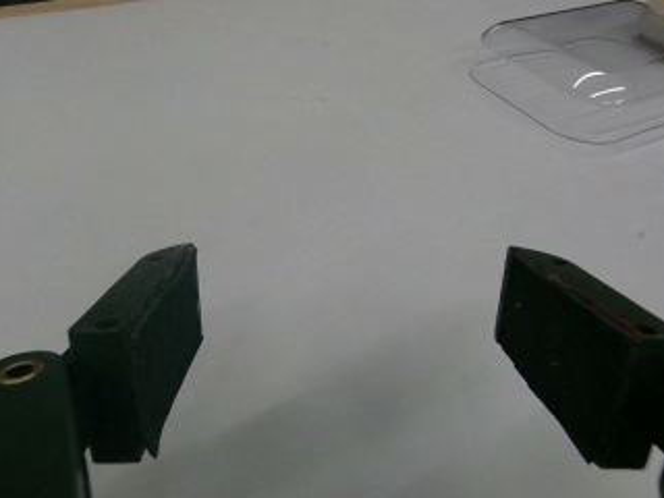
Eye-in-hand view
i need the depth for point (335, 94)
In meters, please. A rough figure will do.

~0.33 meters.

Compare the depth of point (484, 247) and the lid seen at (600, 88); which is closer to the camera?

Point (484, 247).

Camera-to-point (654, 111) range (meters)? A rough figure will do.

~0.33 meters.

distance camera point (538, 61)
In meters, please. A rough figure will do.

~0.38 meters.

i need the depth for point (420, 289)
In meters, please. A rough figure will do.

~0.21 meters.

